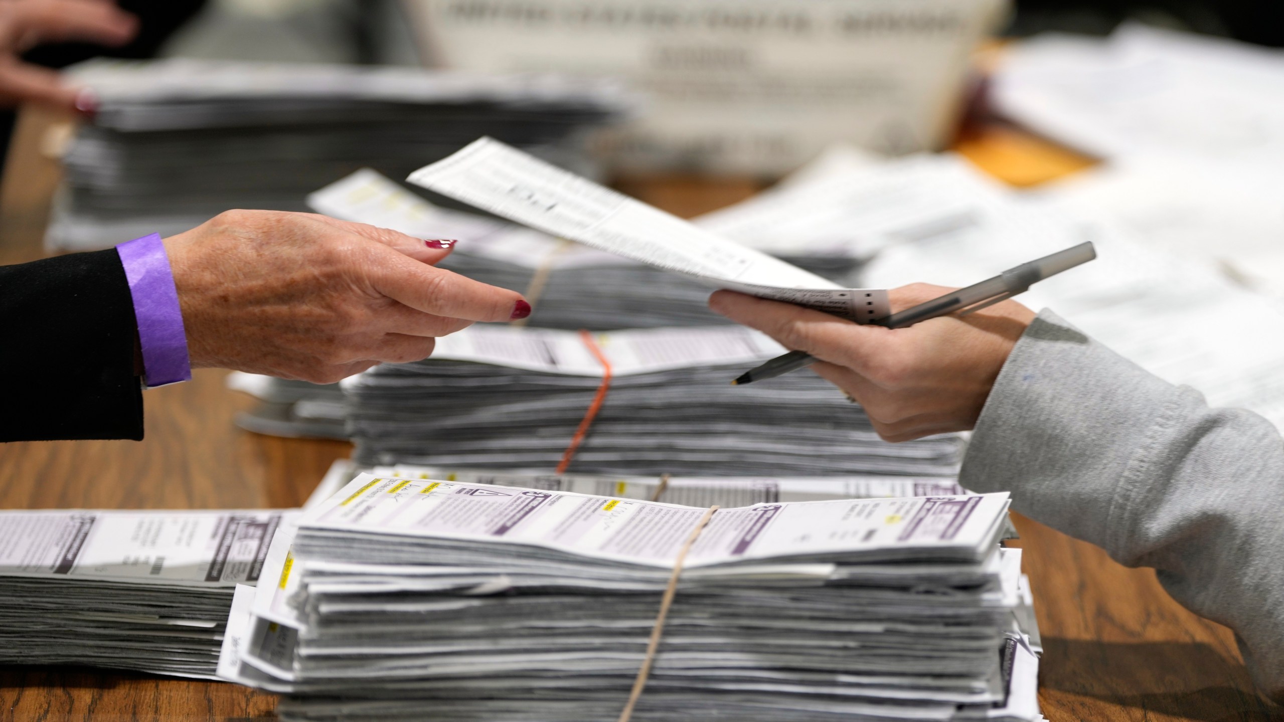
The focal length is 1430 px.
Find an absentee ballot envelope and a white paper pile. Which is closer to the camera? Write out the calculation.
Absentee ballot envelope: pixel (631, 226), depth: about 55.1 cm
White paper pile: pixel (636, 409), depth: about 61.9 cm
Depths: 55.1 < 61.9
Closer: absentee ballot envelope
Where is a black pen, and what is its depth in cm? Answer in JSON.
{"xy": [948, 303], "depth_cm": 52.5}
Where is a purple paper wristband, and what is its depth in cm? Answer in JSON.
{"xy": [156, 311], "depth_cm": 52.0}
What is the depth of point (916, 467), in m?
0.614
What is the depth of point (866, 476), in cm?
61.3
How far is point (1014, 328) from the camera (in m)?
0.529
